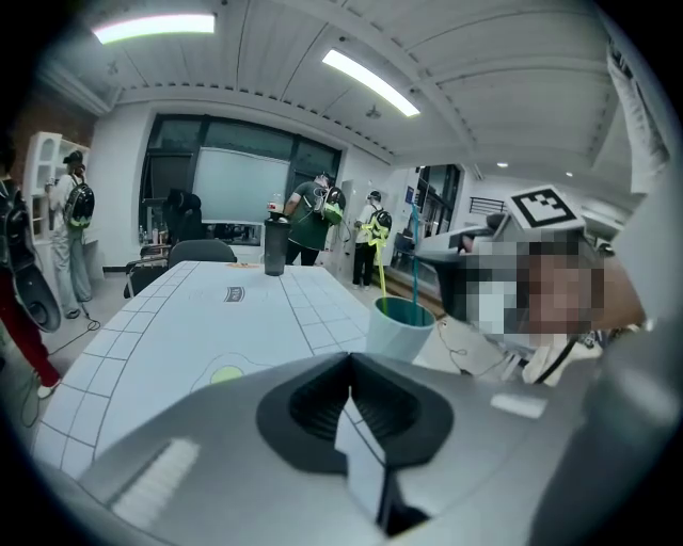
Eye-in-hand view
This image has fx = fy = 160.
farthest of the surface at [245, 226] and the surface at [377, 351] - The surface at [245, 226].
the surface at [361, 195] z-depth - 2.74 m.
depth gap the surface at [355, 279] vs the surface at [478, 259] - 2.60 m.
